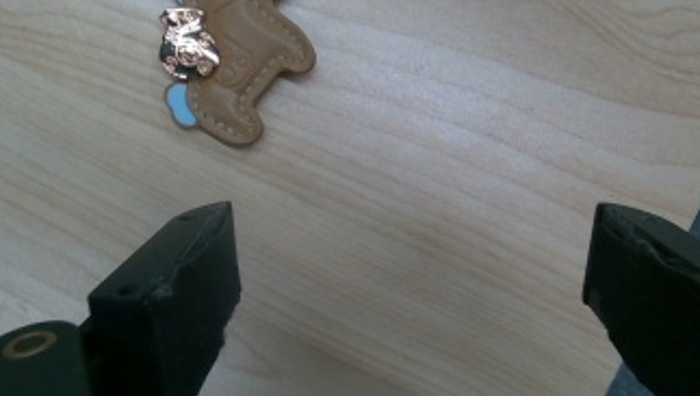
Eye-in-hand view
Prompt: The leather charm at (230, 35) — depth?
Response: 12.7 centimetres

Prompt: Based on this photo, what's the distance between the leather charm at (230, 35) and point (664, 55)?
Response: 13.1 centimetres

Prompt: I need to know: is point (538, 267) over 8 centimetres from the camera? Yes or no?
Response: yes

